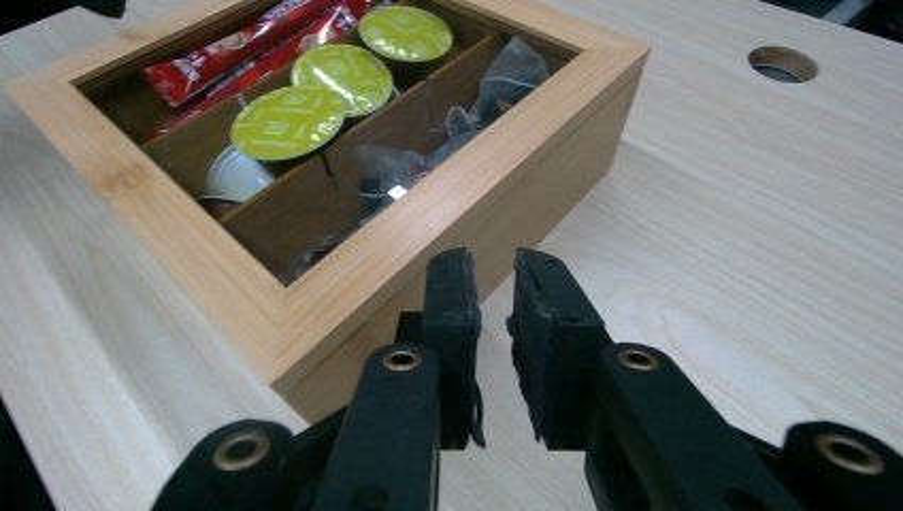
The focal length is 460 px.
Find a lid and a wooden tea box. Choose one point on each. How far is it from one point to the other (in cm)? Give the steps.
Lid: pixel (405, 35), depth: about 26.4 cm
Wooden tea box: pixel (305, 320), depth: about 14.8 cm
Gap in the image plane: about 14.8 cm
Depth gap = 26.4 - 14.8 = 11.6 cm
Straight-line distance = sqrt(gap in the image plane^2 + depth gap^2) = sqrt(14.8^2 + 11.6^2) = 18.8 cm
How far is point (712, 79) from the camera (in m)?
0.352
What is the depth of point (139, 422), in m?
0.219
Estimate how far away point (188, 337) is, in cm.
24.4
